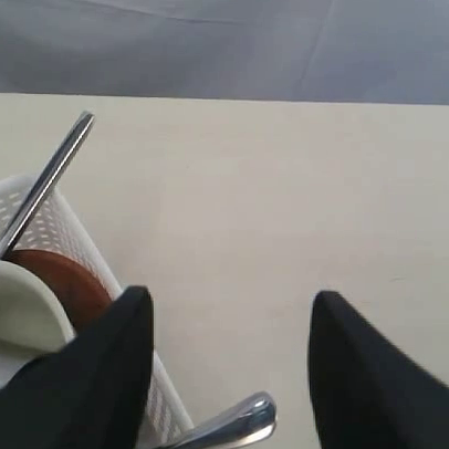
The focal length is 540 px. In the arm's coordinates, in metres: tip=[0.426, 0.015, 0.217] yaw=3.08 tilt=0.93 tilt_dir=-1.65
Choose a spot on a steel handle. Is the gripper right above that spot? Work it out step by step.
Steel handle: pixel (220, 428)
Going straight down, the gripper lands at: (208, 436)
Gap right in the picture ≈ 0.005 m
Gap up in the picture ≈ 0.002 m
Picture right, in the arm's axes = (cos(yaw), sin(yaw)) = (cos(3.08), sin(3.08)) = (-0.998, 0.062)
Picture up, in the arm's axes = (-sin(yaw), cos(yaw)) = (-0.062, -0.998)
Move = gap right × picture right + gap up × picture up = 0.005 × (-0.998, 0.062) + 0.002 × (-0.062, -0.998) = (-0.005, -0.002) m
Goal = tip + move = (0.426, 0.015) + (-0.005, -0.002) = (0.421, 0.013) m
Distance to move = √((-0.005)² + (-0.002)²) = 0.005 m
Lined up (within 0.02 m)? 0.005 < 0.02, so yes
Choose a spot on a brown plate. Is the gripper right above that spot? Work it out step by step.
Brown plate: pixel (65, 278)
Going straight down, the gripper lands at: (208, 436)
Gap right in the picture ≈ -0.082 m
Gap up in the picture ≈ 0.089 m
Picture right, in the arm's axes = (cos(yaw), sin(yaw)) = (cos(3.08), sin(3.08)) = (-0.998, 0.062)
Picture up, in the arm's axes = (-sin(yaw), cos(yaw)) = (-0.062, -0.998)
Move = gap right × picture right + gap up × picture up = -0.082 × (-0.998, 0.062) + 0.089 × (-0.062, -0.998) = (0.076, -0.094) m
Goal = tip + move = (0.426, 0.015) + (0.076, -0.094) = (0.502, -0.079) m
Distance to move = √(0.076² + (-0.094)²) = 0.121 m
Lined up (within 0.02 m)? 0.121 ≥ 0.02, so no
